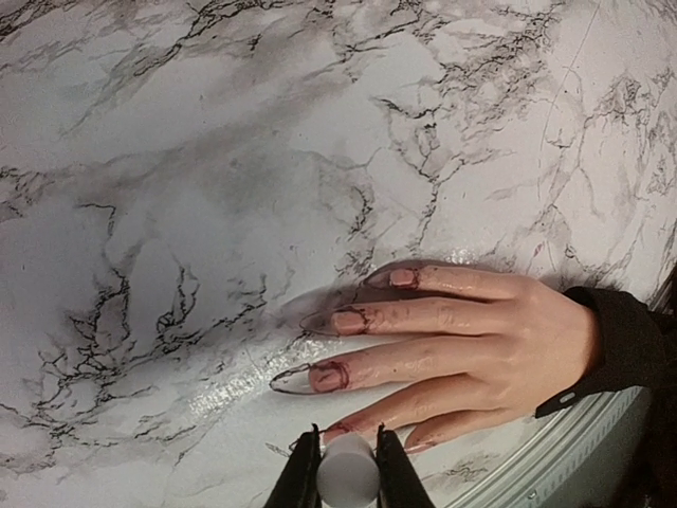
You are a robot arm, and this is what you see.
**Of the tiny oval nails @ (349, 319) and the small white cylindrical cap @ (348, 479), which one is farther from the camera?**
the tiny oval nails

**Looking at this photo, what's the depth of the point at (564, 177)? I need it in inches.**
7.5 inches

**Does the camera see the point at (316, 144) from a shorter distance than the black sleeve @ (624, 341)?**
yes

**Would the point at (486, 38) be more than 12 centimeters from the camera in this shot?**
yes

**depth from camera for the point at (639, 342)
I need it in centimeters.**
17.7 centimeters

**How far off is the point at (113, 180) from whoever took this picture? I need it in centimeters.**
11.0 centimeters

